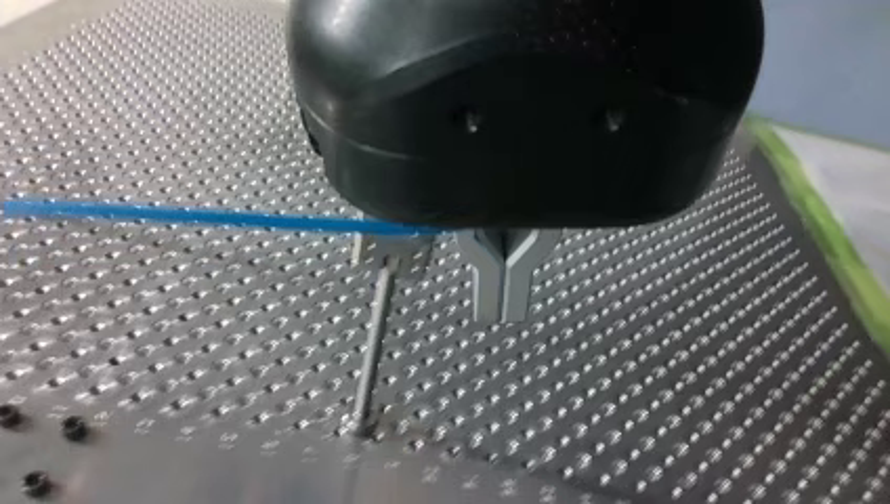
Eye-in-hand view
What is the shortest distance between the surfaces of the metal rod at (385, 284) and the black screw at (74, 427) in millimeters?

121

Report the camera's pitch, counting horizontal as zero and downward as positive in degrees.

35

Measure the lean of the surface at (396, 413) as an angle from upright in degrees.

90

